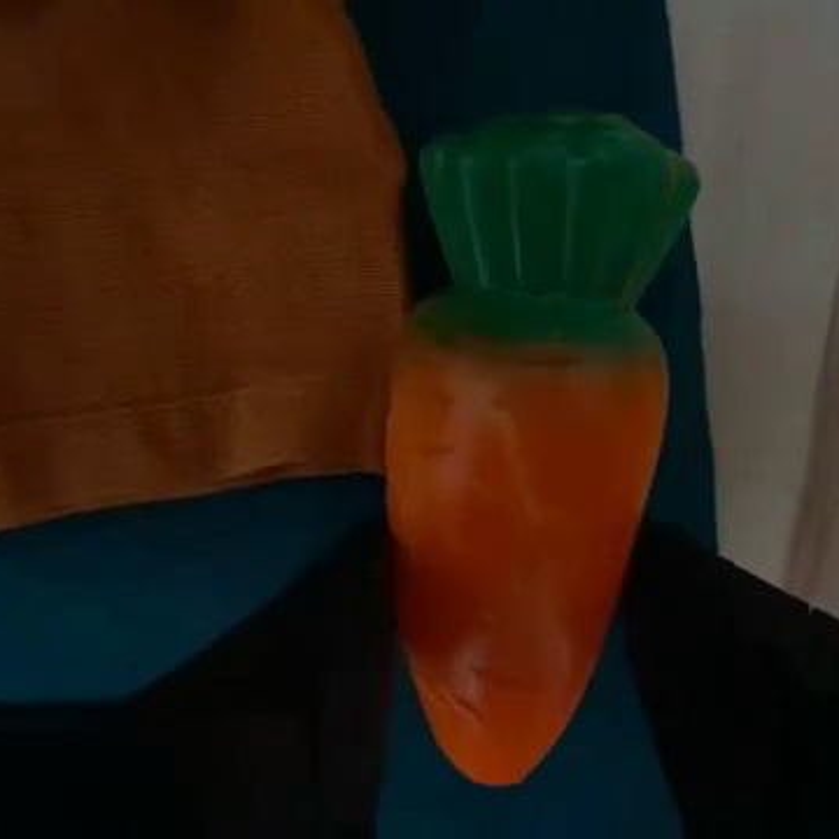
the carrot width across = 33 mm.
the carrot tip-to-tip length = 87 mm.
depth at the carrot = 85 mm.
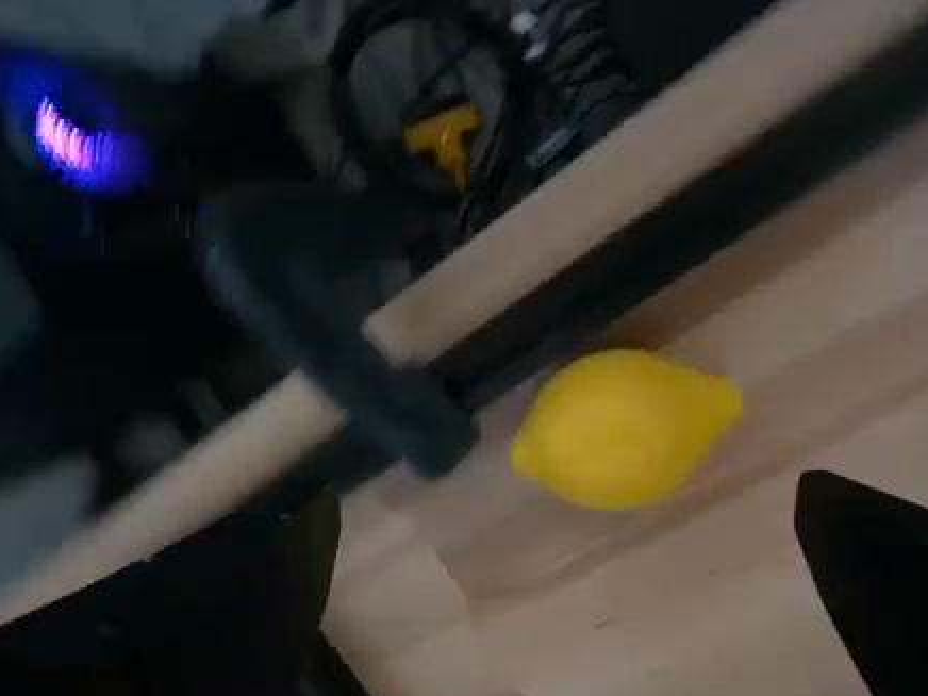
the yellow lemon width across = 46 mm.
depth at the dark frame rail = 173 mm.
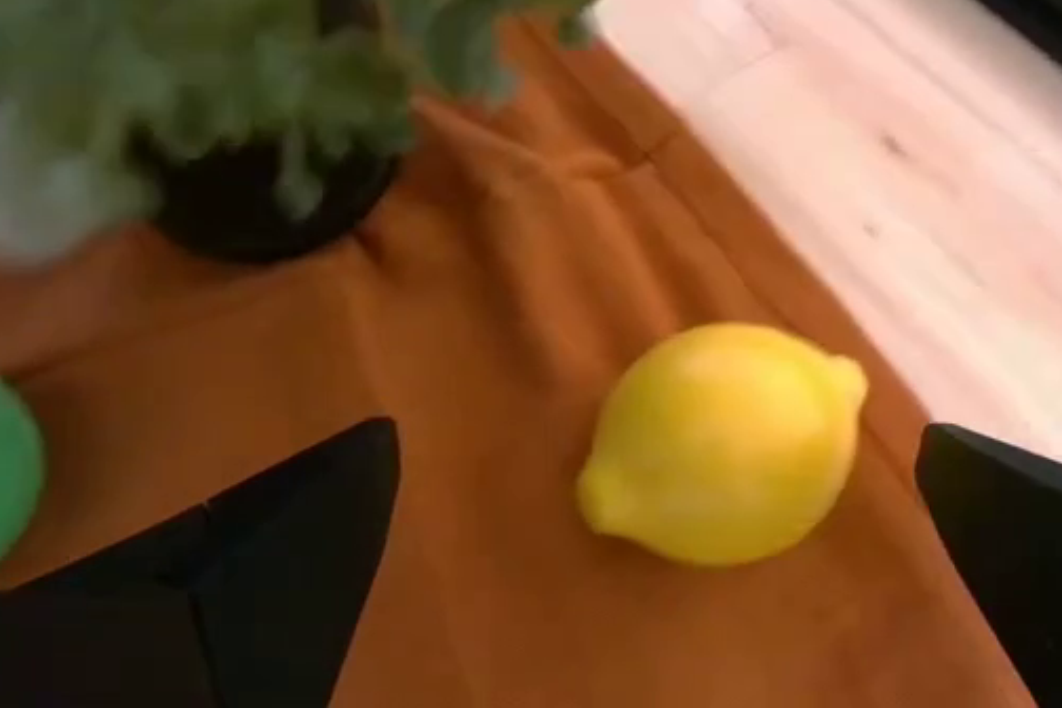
depth at the orange cloth = 149 mm.
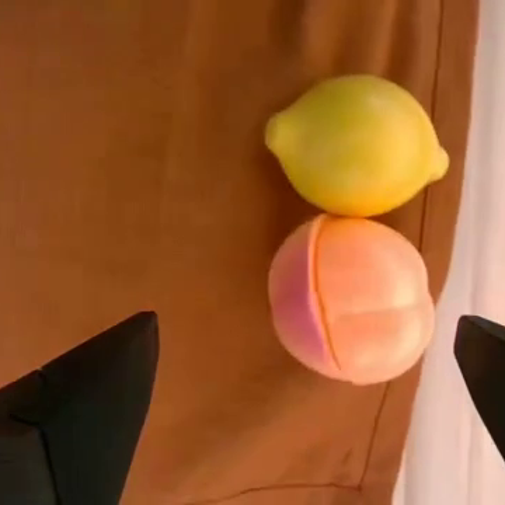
depth at the peach-coloured fruit = 134 mm.
